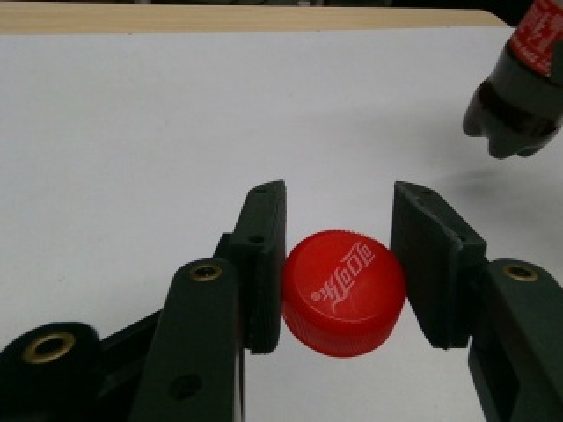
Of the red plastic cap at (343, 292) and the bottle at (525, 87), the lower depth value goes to the red plastic cap.
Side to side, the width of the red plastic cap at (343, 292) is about 3 centimetres.
